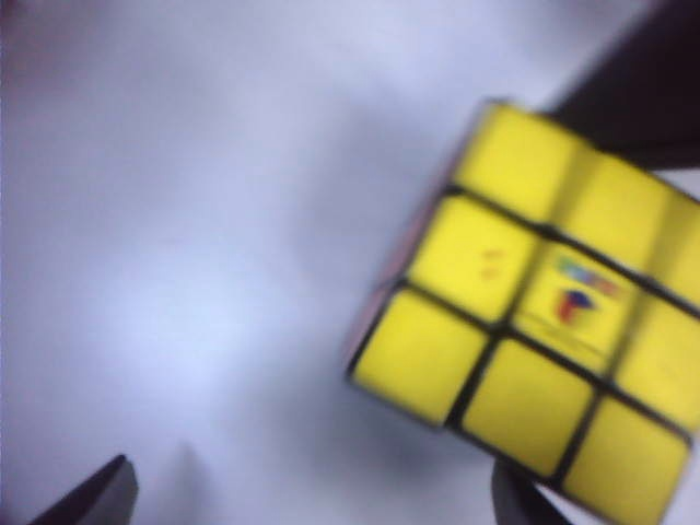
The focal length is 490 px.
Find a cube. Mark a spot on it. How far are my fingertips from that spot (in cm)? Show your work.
Where the fingertips would meet: pixel (310, 462), depth ≈ 9.5 cm
Cube: pixel (528, 323), depth ≈ 8.2 cm
Ahead = object depth - fingertip depth = 8.2 - 9.5 = -1.3 cm
Right of the fingertips ≈ 3.7 cm
Down from the fingertips ≈ -2.8 cm
Distance = √(ahead² + right² + down²) = √((-1.3)² + 3.7² + (-2.8)²) = 4.8 cm
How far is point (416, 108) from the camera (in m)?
0.153
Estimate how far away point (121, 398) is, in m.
0.125
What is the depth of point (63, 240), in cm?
13.2
